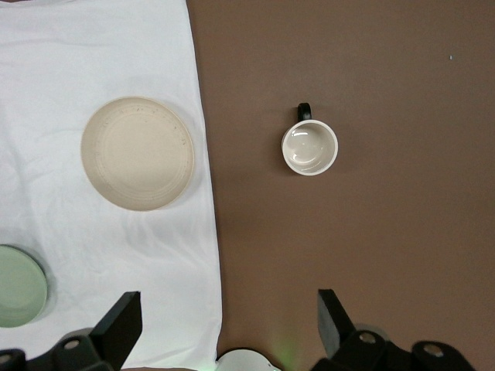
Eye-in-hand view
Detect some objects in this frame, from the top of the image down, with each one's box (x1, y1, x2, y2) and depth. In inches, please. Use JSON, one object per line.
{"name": "white cloth", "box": [0, 0, 221, 370], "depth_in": 22.6}
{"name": "beige plate", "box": [81, 97, 194, 211], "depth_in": 23.7}
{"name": "white mug", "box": [282, 103, 338, 175], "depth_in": 23.5}
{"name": "green plate", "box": [0, 245, 48, 328], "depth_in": 26.4}

